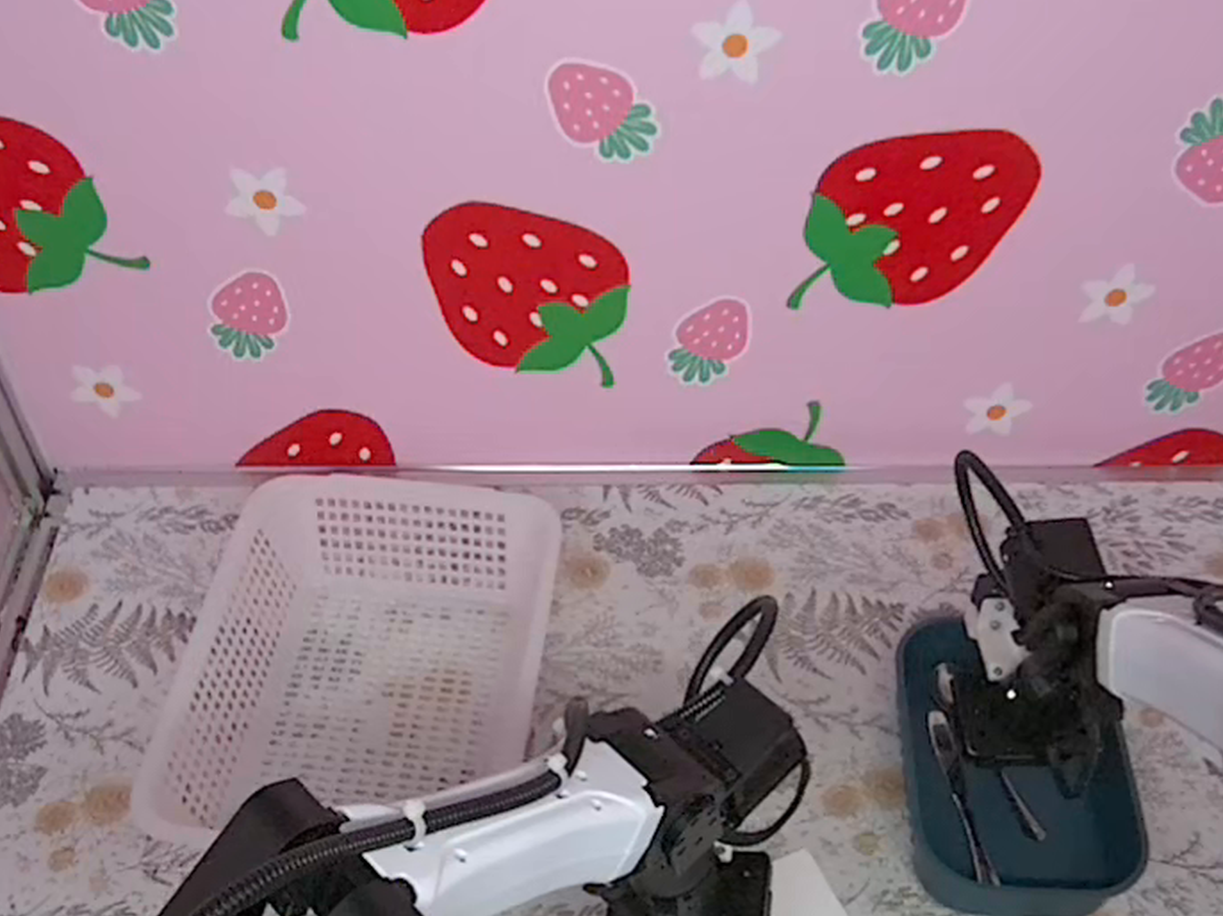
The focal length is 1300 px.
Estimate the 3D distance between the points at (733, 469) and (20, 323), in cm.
67.0
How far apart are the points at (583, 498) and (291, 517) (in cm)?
28.3
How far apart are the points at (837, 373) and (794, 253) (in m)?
0.14
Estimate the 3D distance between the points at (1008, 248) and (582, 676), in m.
0.51
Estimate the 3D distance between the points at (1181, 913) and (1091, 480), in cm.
46.4
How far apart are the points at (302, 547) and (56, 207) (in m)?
0.34
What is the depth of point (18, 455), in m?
1.23
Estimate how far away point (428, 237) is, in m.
1.09
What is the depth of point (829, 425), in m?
1.24
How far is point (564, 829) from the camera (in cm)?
61.4
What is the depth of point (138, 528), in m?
1.21
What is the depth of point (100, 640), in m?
1.12
